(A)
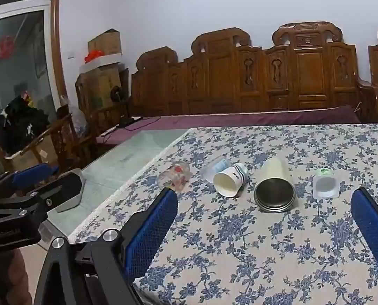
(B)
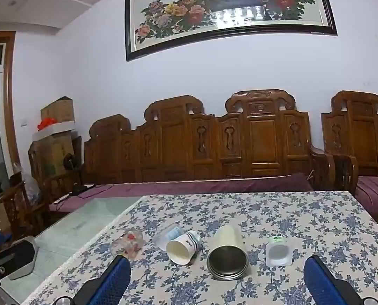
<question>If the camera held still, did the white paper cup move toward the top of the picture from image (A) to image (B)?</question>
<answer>no</answer>
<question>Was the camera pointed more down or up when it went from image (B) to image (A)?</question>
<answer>down</answer>
